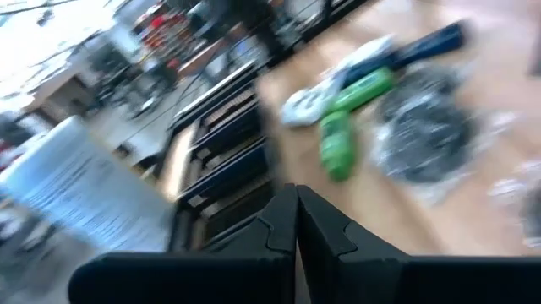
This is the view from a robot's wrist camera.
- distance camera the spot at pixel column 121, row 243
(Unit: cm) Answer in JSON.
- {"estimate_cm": 34.8}
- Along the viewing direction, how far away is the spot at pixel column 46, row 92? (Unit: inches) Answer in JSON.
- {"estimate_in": 162.5}
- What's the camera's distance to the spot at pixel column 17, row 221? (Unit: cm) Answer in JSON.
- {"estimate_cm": 265.9}
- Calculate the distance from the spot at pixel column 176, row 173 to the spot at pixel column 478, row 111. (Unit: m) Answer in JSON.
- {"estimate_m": 0.521}
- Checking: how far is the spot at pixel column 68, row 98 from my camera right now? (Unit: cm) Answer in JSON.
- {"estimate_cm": 435.3}
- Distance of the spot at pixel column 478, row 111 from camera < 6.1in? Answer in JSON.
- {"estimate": false}
